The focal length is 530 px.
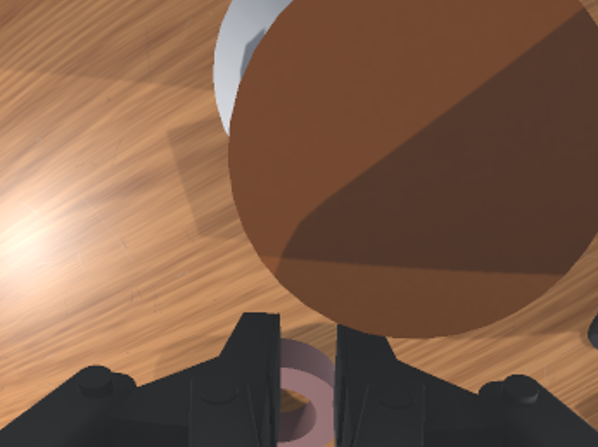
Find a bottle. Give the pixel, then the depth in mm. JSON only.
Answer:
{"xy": [415, 128], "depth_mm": 34}

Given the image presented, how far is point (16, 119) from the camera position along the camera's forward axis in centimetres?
17.5

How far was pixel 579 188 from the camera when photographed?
36 mm

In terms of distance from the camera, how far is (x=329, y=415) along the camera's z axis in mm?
206

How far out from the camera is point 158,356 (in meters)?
0.22

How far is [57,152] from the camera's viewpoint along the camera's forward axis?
18.0cm

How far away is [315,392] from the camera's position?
200mm
